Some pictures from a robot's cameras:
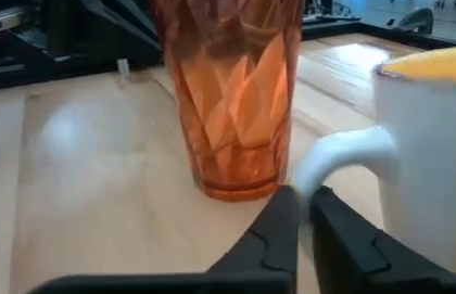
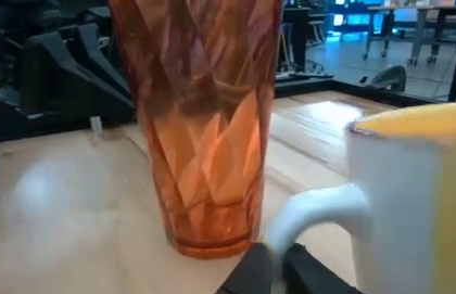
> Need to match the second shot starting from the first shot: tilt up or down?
up
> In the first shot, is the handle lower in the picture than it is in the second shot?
no
